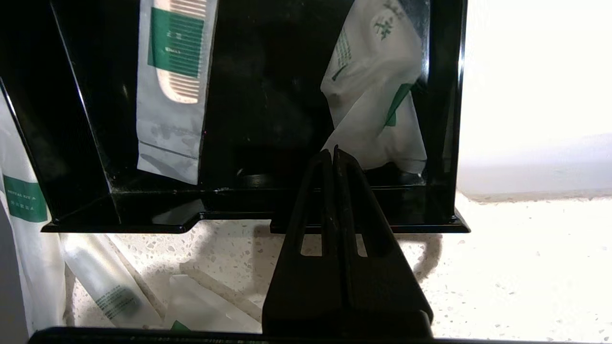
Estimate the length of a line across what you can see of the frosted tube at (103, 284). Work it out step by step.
Physical size ≈ 3.1 cm
Edges: (89, 295), (126, 268)
Size in pixels = √((126 - 89)² + (295 - 268)²) = 46 px
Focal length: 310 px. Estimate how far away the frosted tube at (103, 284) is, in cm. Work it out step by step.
Depth = focal length × physical size / size in pixels = 310 × 3.1 / 46 = 20.9 cm
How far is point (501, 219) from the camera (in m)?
0.17
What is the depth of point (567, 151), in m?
0.16
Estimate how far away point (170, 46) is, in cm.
15.9
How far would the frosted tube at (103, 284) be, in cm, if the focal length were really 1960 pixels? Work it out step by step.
Depth = focal length × physical size / size in pixels = 1960 × 3.1 / 46 = 132.1 cm
